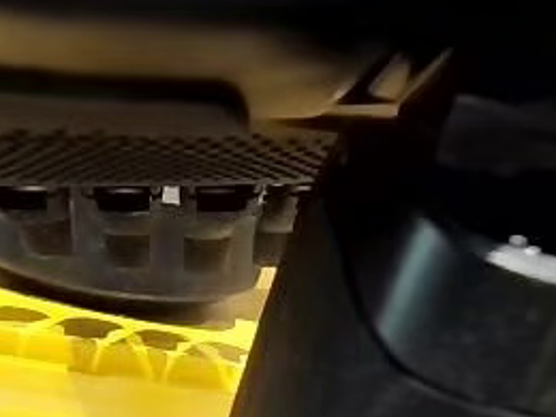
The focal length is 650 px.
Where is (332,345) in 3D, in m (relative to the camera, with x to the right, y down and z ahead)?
(0.005, 0.013, 0.059)

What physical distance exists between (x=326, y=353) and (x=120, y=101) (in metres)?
0.029

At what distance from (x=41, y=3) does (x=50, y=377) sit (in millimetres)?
143

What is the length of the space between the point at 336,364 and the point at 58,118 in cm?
3.4

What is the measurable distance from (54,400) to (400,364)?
5.48 inches

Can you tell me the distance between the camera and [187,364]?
17.9cm

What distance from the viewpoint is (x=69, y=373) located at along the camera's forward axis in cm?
16.8

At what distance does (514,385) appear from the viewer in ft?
0.176

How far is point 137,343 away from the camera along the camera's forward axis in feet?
0.704

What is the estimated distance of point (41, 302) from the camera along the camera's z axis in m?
0.225

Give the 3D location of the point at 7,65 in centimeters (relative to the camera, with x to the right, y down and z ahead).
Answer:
(-2.1, -1.1, 5.1)

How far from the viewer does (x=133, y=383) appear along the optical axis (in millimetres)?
170

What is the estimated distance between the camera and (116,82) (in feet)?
0.177

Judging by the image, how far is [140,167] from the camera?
8.2 cm

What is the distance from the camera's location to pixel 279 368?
6.5 cm

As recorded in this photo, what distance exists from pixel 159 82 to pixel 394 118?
0.071 feet

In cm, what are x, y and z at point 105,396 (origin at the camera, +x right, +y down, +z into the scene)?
(-4.7, 5.1, 16.9)
